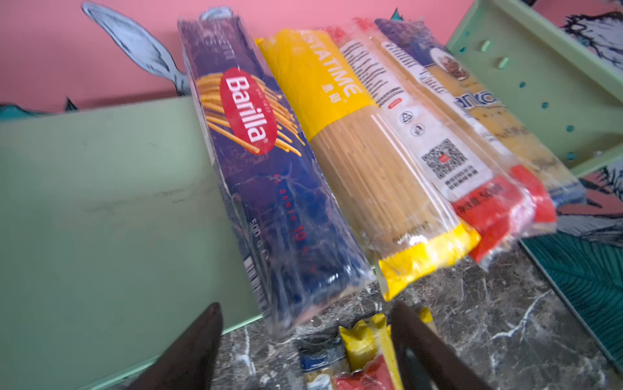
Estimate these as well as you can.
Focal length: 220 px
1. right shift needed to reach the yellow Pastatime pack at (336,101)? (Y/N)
Y
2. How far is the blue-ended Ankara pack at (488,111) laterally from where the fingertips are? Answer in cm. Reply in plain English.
Close to 18.2 cm to the right.
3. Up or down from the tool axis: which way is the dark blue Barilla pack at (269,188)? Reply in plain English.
In the gripper frame, the vertical direction toward the dark blue Barilla pack at (269,188) is up.
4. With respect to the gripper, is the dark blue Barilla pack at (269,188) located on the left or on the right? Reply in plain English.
From what I can see, left.
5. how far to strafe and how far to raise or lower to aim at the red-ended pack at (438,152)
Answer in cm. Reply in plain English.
I'd say 10.9 cm to the right and 3.3 cm up.
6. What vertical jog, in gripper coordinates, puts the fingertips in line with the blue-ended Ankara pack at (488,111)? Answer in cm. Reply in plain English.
For the arm to point straight at the blue-ended Ankara pack at (488,111), its up/down shift in gripper coordinates is 5.4 cm up.
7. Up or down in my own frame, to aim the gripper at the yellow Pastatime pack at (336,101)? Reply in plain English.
For pointing at the yellow Pastatime pack at (336,101), the required vertical shift in the gripper frame is up.
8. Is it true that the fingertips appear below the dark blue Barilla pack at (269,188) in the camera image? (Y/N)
Y.
